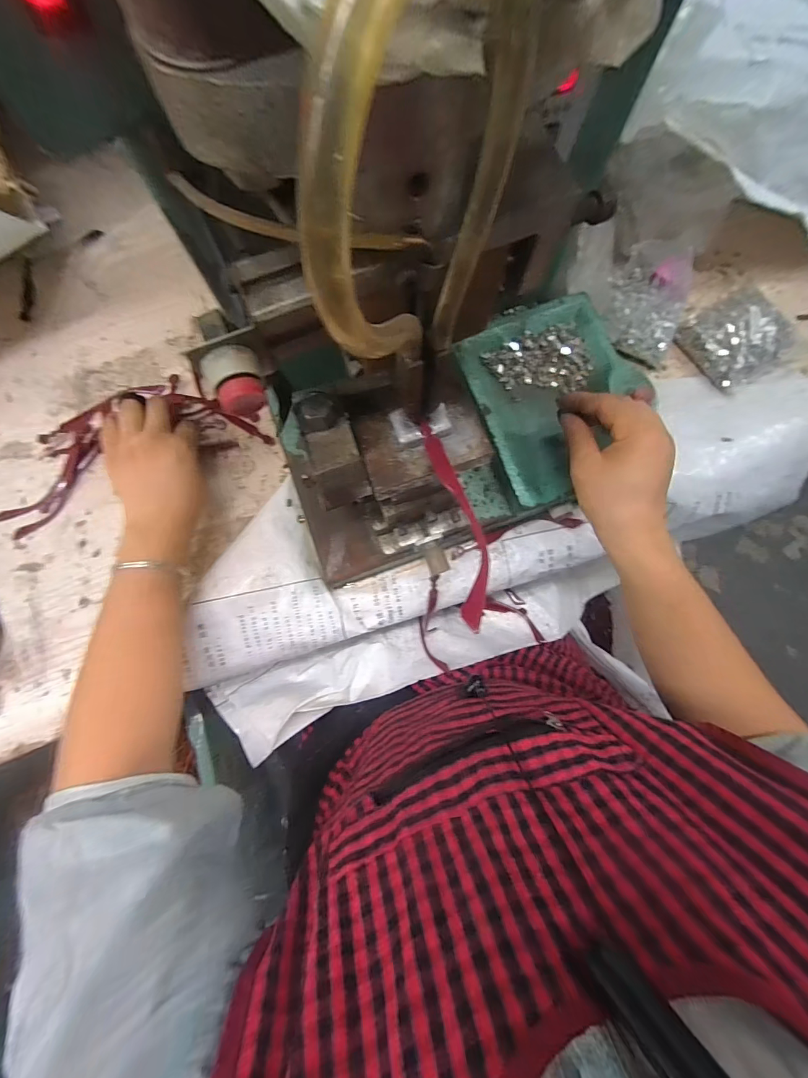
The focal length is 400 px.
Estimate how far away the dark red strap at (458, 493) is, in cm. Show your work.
Edge pixels: (427, 421), (476, 632)
Real span ≈ 12.0 cm
Span in the image = √((476 - 427)² + (632 - 421)²) = 217 px
Distance from the camera = focal length × real span / span in the image = 400 × 12.0 / 217 = 22.1 cm
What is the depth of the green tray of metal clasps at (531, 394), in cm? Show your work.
Edge pixels: (494, 321), (571, 499)
Real span ≈ 18.9 cm
Span in the image = √((571 - 494)² + (499 - 321)²) = 194 px
Distance from the camera = focal length × real span / span in the image = 400 × 18.9 / 194 = 39.0 cm
